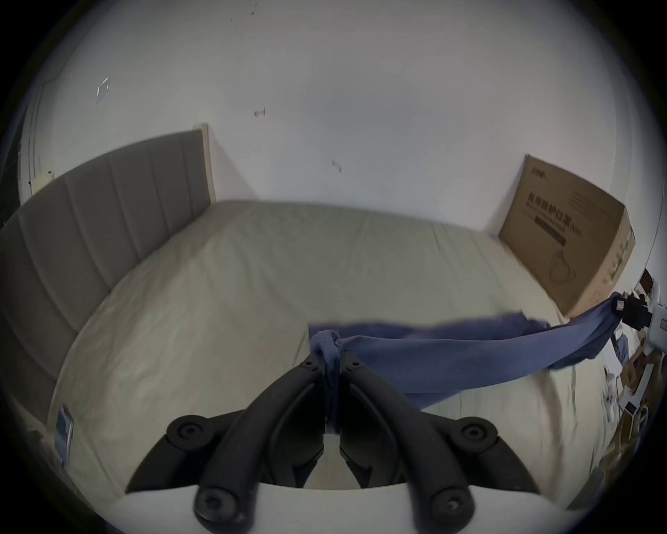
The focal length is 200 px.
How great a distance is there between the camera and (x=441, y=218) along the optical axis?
839mm

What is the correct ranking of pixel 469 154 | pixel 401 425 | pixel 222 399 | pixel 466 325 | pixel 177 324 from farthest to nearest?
pixel 469 154
pixel 466 325
pixel 177 324
pixel 222 399
pixel 401 425

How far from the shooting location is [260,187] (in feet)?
2.65

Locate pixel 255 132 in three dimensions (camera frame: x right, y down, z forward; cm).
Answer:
(-32.7, -56.6, 66.0)

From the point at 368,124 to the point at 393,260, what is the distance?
0.55 metres

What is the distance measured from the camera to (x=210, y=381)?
226mm

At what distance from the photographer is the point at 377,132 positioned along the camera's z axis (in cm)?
64.6

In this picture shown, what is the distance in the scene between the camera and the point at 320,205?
80.9 cm

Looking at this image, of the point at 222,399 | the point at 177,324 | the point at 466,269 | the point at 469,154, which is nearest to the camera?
the point at 222,399

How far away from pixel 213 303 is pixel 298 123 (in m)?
0.71

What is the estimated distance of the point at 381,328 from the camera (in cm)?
34.0

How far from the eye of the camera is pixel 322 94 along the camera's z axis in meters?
0.56

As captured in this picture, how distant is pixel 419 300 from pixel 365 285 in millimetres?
126

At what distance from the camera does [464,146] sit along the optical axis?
62.0 cm

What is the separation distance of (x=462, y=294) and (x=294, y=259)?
0.44 metres

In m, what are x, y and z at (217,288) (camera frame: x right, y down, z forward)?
(-0.250, 0.044, 0.380)

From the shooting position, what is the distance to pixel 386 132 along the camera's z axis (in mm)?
640

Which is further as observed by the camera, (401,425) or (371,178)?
(371,178)

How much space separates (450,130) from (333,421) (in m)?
0.95

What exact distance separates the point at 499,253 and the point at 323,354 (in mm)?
925

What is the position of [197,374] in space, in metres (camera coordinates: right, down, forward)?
(-0.209, 0.165, 0.228)

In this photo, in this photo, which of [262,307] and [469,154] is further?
[469,154]

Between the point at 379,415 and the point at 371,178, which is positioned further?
the point at 371,178
